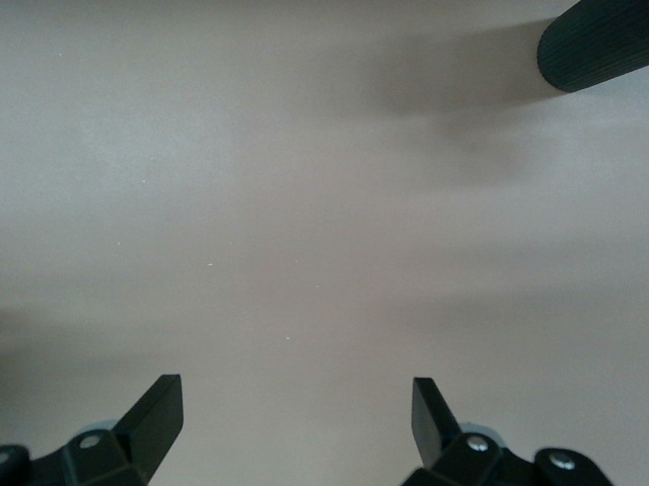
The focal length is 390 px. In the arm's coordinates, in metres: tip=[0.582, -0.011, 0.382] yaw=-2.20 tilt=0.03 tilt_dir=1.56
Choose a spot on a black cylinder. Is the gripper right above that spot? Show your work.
Black cylinder: pixel (598, 43)
Spot straight below the gripper: (322, 251)
Error right in the picture ≈ 0.277 m
Error up in the picture ≈ 0.223 m
Picture right, in the arm's axes = (cos(yaw), sin(yaw)) = (cos(-2.20), sin(-2.20)) = (-0.589, -0.808)
Picture up, in the arm's axes = (-sin(yaw), cos(yaw)) = (0.808, -0.589)
Move = error right × picture right + error up × picture up = 0.277 × (-0.589, -0.808) + 0.223 × (0.808, -0.589) = (0.017, -0.355) m
Target = tip + move = (0.582, -0.011) + (0.017, -0.355) = (0.599, -0.366) m
Length of the move = √(0.017² + (-0.355)²) = 0.355 m
Lined up (within 0.02 m)? 0.355 ≥ 0.02, so no
